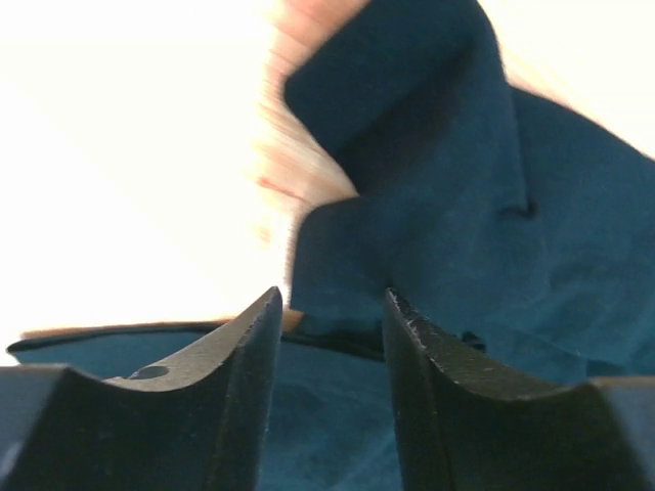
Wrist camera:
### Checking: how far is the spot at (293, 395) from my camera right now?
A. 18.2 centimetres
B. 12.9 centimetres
A

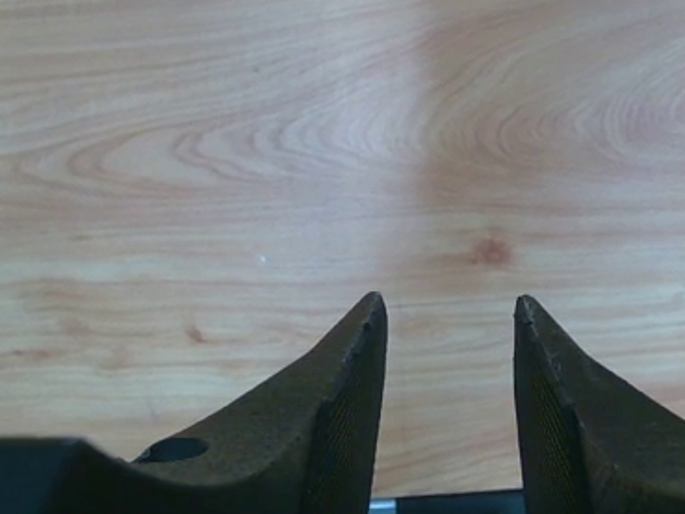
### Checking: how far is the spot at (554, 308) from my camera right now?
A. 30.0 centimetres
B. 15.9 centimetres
A

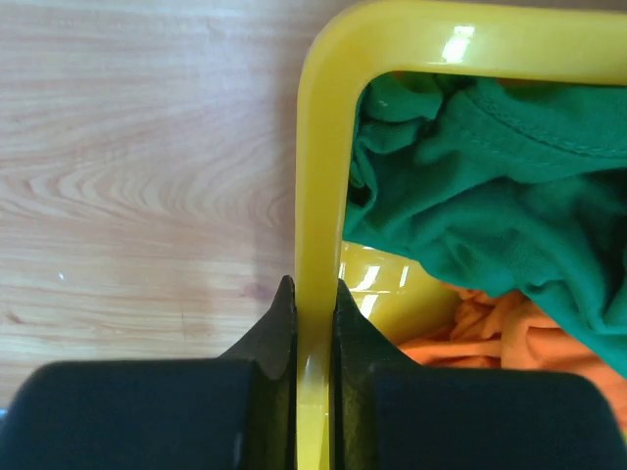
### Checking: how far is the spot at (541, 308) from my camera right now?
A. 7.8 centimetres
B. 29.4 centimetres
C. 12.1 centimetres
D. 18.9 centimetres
C

